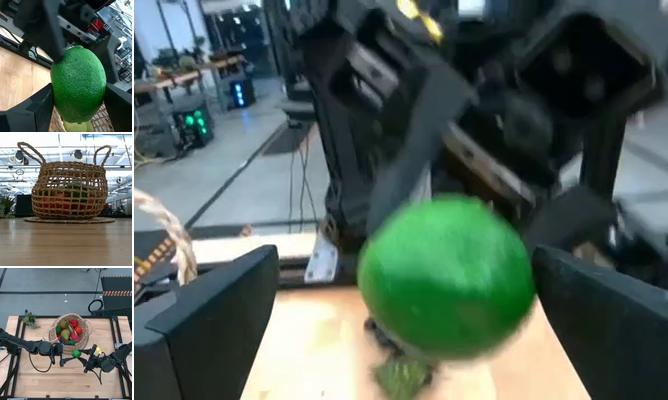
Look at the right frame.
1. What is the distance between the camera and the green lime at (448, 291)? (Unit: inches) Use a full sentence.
The green lime at (448, 291) lies at roughly 4 inches from the camera.
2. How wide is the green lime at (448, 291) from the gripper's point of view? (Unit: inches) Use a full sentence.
The green lime at (448, 291) measures 2 inches across.
